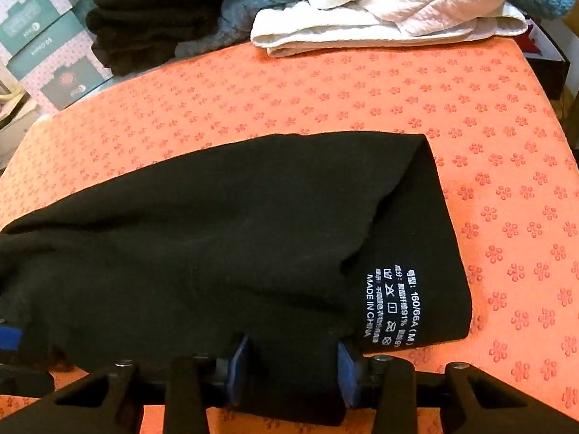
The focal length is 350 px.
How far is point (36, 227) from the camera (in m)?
0.238
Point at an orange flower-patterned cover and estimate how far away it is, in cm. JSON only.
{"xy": [543, 333], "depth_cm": 15.6}
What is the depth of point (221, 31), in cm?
36.7
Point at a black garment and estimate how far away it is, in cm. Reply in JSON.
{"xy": [269, 237], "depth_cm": 15.0}
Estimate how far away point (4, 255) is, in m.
0.226
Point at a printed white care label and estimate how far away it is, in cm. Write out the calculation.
Location: (393, 299)
Edge pixels: (392, 346), (393, 266)
Size in pixels = √((393 − 392)² + (346 − 266)²) = 80 px
True size ≈ 4.0 cm
Distance = focal length × true size ÷ size in pixels = 350 × 4.0 ÷ 80 = 17.5 cm
